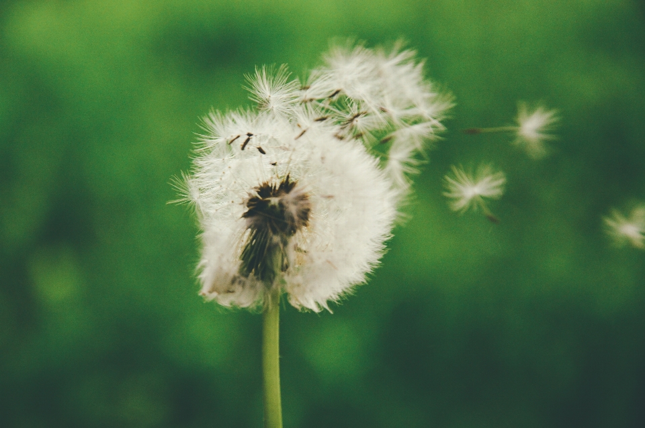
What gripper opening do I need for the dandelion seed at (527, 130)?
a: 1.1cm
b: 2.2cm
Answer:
a
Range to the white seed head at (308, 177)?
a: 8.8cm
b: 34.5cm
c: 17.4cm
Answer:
a
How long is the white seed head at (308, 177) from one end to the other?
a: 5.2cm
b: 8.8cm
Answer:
a
